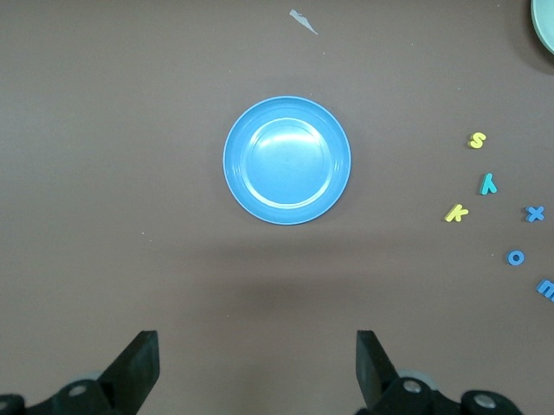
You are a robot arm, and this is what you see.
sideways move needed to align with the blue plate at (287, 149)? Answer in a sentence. The left/right displacement of the blue plate at (287, 149) relative to the tool tip is 22 mm right.
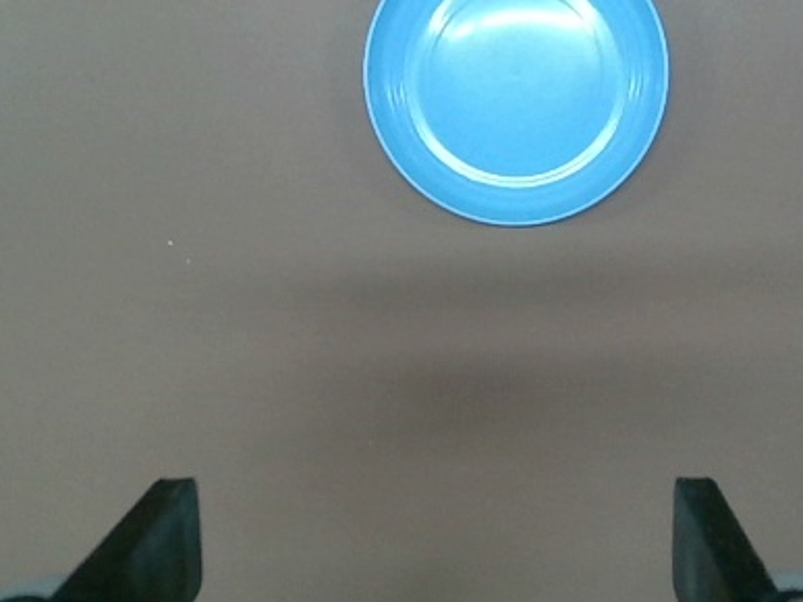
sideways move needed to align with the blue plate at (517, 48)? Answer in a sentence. The left/right displacement of the blue plate at (517, 48) relative to the tool tip is 28 mm right.
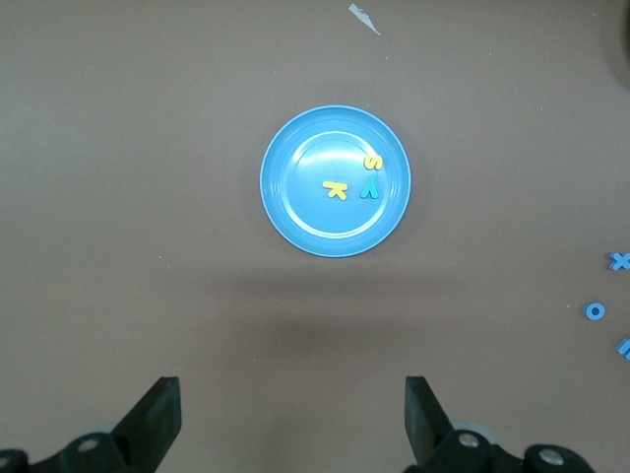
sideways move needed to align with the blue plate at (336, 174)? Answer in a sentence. The left/right displacement of the blue plate at (336, 174) relative to the tool tip is 34 mm right.
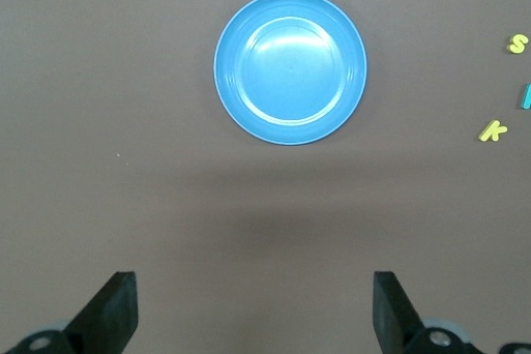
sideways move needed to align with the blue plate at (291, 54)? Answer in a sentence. The left/right displacement of the blue plate at (291, 54) relative to the tool tip is 22 mm right.
